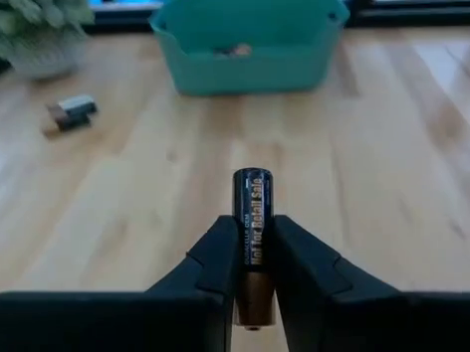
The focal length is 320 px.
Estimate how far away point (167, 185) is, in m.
0.272
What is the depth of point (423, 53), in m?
0.426
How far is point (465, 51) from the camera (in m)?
0.422
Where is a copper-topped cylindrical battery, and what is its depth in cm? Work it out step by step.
Pixel: (253, 209)
Endpoints: (252, 168), (254, 329)
Apparent span = sqrt((254 - 252)**2 + (329 - 168)**2) = 161 px
Actual span ~ 4.7 cm
Depth = focal length * actual span / apparent span = 320 * 4.7 / 161 = 9.3 cm
